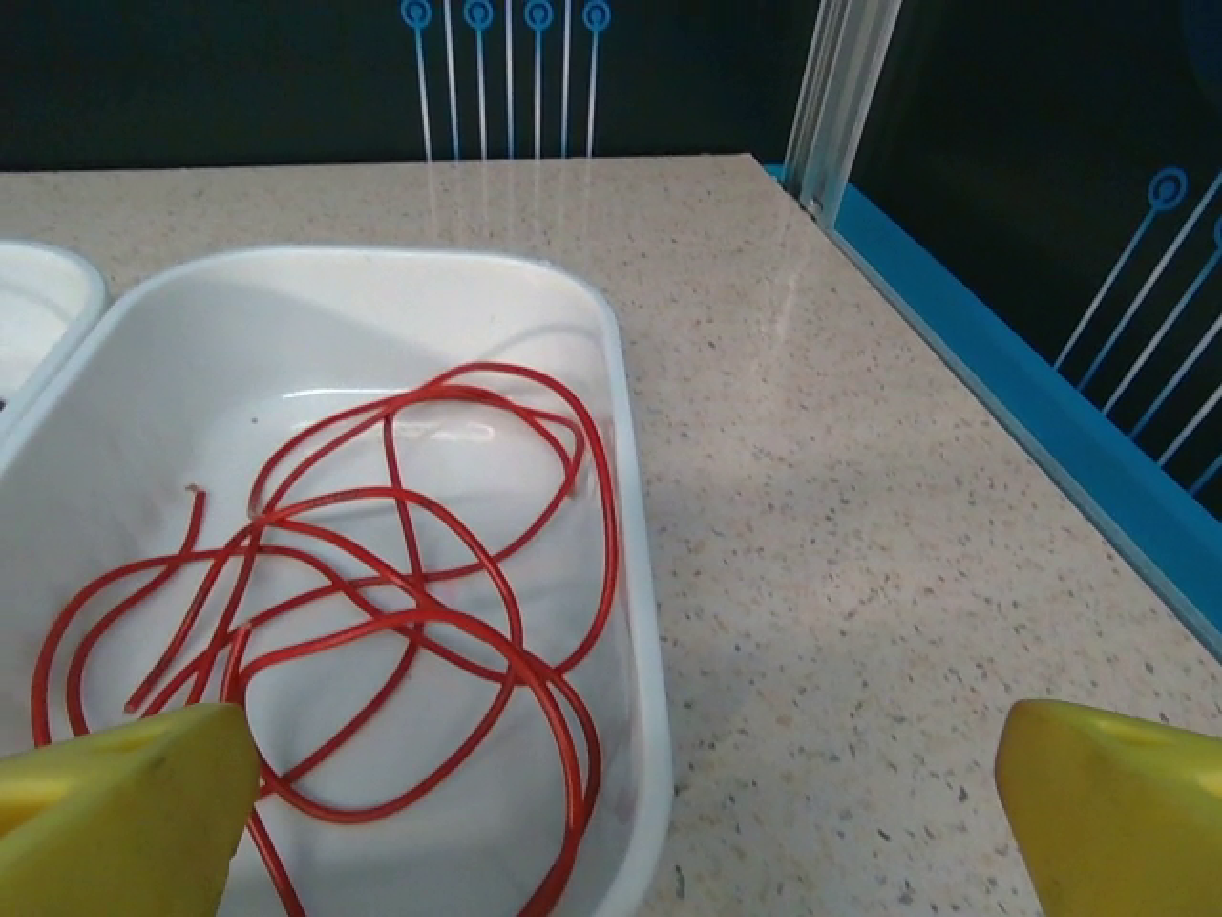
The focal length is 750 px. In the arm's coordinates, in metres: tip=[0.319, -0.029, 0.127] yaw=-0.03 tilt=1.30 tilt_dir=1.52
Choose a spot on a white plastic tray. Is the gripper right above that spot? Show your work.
White plastic tray: pixel (235, 348)
Spot straight below the gripper: (599, 890)
Offset right in the picture ≈ -0.140 m
Offset up in the picture ≈ 0.190 m
Picture right, in the arm's axes = (cos(yaw), sin(yaw)) = (cos(-0.03), sin(-0.03)) = (1.000, -0.030)
Picture up, in the arm's axes = (-sin(yaw), cos(yaw)) = (0.030, 1.000)
Move = offset right × picture right + offset up × picture up = -0.140 × (1.000, -0.030) + 0.190 × (0.030, 1.000) = (-0.134, 0.194) m
Target = tip + move = (0.319, -0.029) + (-0.134, 0.194) = (0.185, 0.165) m
Length of the move = √((-0.134)² + 0.194²) = 0.236 m
Lined up (within 0.02 m)? 0.236 ≥ 0.02, so no
